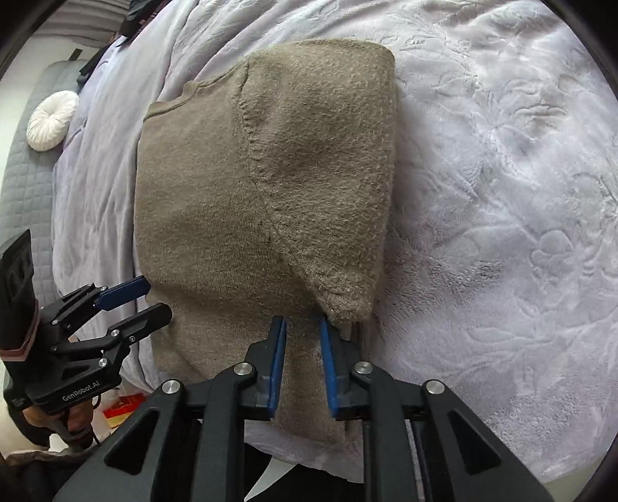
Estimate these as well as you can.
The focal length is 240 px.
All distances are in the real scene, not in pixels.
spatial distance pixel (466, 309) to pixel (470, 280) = 15 mm
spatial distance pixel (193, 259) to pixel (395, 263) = 116 mm
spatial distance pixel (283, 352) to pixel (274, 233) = 53 mm
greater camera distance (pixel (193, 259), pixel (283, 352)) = pixel (193, 259)
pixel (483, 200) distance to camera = 92 mm
